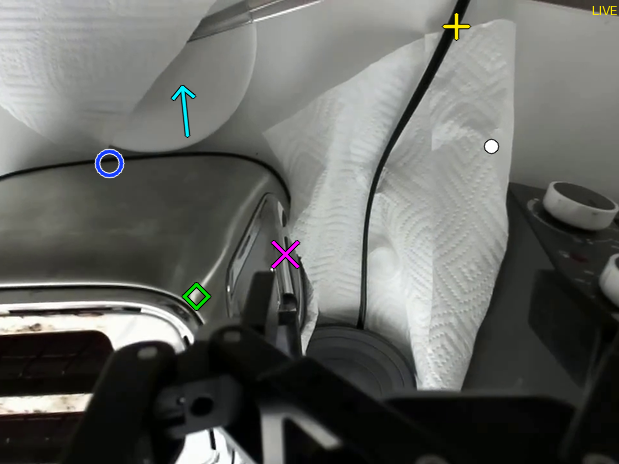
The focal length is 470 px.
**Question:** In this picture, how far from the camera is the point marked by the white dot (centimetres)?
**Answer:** 31

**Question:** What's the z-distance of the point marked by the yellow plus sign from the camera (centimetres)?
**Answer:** 32

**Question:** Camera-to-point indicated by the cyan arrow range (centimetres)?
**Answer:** 35

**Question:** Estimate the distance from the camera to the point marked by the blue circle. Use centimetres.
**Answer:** 37

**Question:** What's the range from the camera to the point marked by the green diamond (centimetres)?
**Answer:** 22

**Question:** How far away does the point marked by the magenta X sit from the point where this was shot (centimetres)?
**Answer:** 36

